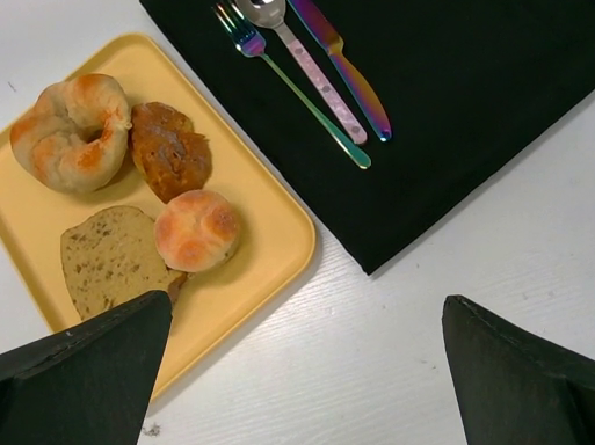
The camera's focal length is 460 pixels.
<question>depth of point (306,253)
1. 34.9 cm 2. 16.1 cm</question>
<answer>1</answer>
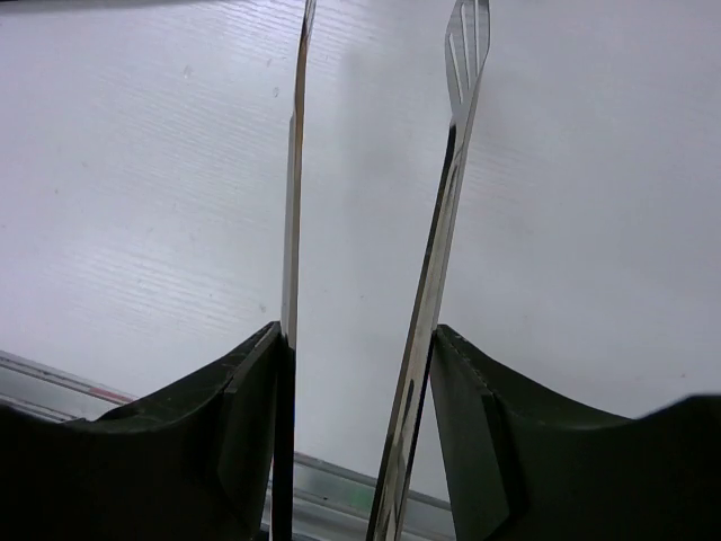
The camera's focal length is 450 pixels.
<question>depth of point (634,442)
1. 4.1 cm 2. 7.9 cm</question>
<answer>1</answer>
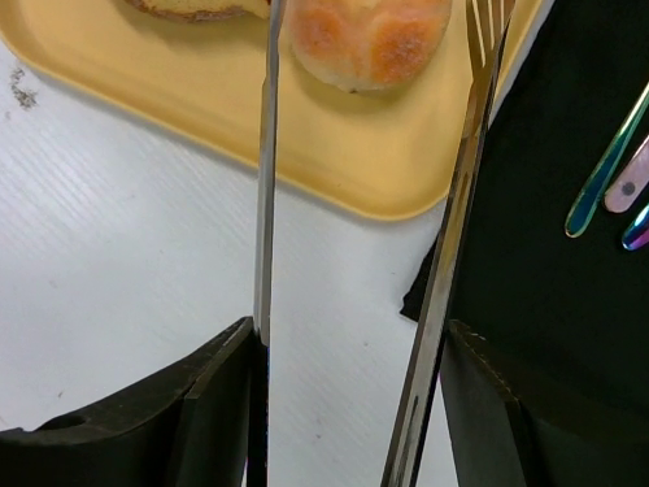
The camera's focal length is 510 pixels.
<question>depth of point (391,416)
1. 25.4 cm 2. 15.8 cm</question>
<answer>1</answer>
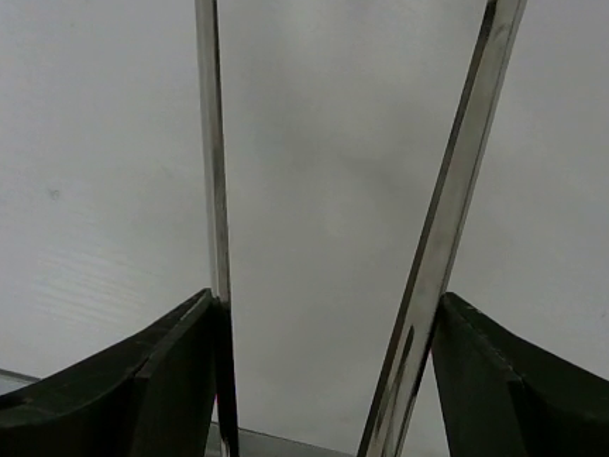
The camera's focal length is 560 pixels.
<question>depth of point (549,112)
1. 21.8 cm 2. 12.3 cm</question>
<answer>1</answer>
